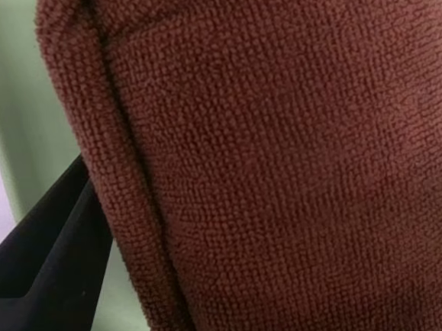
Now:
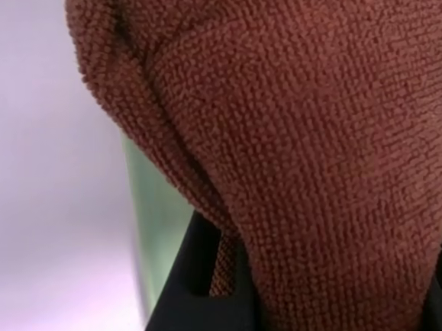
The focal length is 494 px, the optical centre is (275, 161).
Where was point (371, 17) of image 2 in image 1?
moved
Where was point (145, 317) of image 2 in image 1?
hidden
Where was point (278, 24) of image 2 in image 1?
moved
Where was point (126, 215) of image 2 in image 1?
out of view
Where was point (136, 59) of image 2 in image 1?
on the gripper
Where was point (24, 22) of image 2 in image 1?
out of view
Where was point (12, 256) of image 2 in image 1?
out of view
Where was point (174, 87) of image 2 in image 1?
on the gripper
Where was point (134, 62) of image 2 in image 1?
on the gripper
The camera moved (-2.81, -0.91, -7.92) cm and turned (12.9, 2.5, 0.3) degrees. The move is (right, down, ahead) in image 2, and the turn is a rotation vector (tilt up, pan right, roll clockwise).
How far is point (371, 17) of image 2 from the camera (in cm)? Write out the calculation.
In image 1: it moved, so can't triangulate
Depth ≈ 7.3 cm
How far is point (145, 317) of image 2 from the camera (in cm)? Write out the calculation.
In image 1: hidden, so can't triangulate
Depth ≈ 21.8 cm
